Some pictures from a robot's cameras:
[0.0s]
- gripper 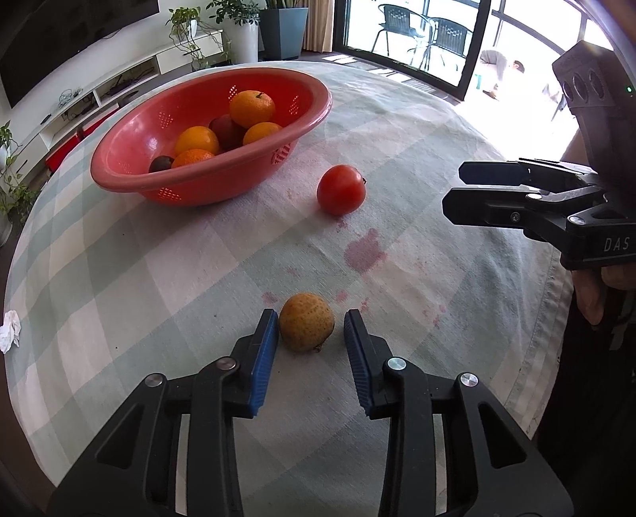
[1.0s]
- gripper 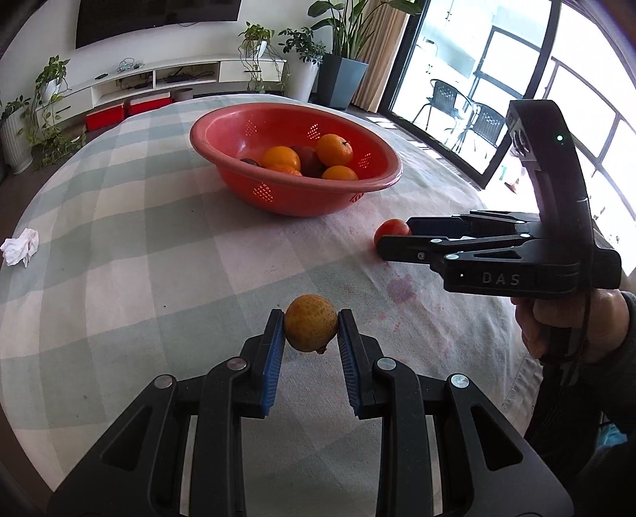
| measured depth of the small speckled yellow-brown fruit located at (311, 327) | 10.4 centimetres |
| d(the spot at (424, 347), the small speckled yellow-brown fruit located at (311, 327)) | 10.1 centimetres |
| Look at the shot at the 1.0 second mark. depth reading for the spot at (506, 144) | 137.3 centimetres |
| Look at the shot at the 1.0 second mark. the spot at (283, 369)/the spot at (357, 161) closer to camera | The spot at (283, 369) |
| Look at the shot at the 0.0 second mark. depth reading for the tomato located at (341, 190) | 14.6 centimetres |
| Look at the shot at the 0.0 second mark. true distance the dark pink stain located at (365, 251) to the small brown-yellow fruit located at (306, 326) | 6.8 centimetres |
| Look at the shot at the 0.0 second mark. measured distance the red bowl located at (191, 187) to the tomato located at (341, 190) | 9.0 centimetres |
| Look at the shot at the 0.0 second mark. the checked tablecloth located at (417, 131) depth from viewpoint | 23.0 centimetres |
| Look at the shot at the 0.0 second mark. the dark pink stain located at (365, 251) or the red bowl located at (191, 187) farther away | The dark pink stain |
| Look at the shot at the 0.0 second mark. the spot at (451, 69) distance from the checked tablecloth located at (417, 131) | 227.8 centimetres |
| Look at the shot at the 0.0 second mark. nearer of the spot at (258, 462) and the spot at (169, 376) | The spot at (258, 462) |
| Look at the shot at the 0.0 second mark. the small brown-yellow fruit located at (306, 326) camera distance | 10.4 centimetres |
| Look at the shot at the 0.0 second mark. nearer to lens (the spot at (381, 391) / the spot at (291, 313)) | The spot at (381, 391) |
